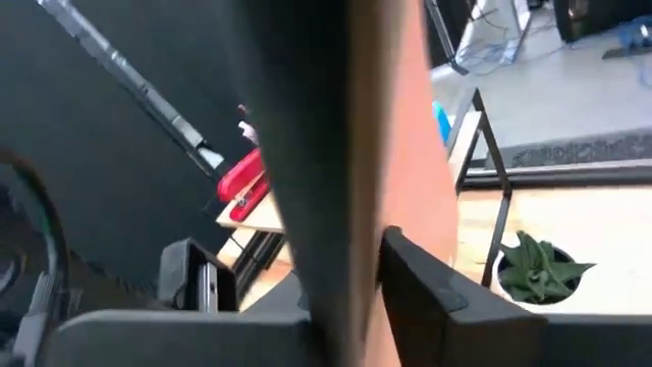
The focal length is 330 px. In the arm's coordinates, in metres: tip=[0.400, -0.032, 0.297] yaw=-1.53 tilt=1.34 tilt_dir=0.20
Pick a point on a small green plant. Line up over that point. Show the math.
Small green plant: at (535, 276)
Where the gripper would land: below the picture
Offset right in the picture ≈ 0.058 m
Offset up in the picture ≈ 0.110 m
Picture right, in the arm's axes = (cos(yaw), sin(yaw)) = (cos(-1.53), sin(-1.53)) = (0.041, -0.999)
Picture up, in the arm's axes = (-sin(yaw), cos(yaw)) = (0.999, 0.041)
Move = offset right * picture right + offset up * picture up = 0.058 * (0.041, -0.999) + 0.110 * (0.999, 0.041) = (0.112, -0.053) m
Target = tip + move = (0.400, -0.032) + (0.112, -0.053) = (0.512, -0.085) m
Distance to move = sqrt(0.112^2 + (-0.053)^2) = 0.124 m
Lined up before the move (within 0.02 m)? 0.124 >= 0.02, so no
